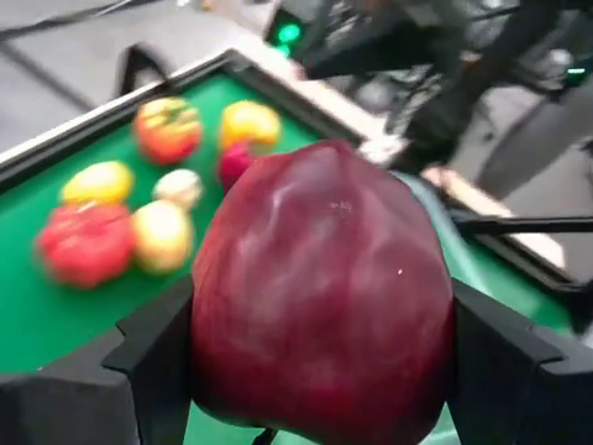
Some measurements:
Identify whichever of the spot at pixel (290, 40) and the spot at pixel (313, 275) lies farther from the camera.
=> the spot at pixel (290, 40)
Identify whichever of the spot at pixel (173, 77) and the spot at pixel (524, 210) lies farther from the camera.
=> the spot at pixel (524, 210)
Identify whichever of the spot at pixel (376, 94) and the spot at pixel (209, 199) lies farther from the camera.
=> the spot at pixel (376, 94)
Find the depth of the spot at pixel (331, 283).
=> 78 millimetres
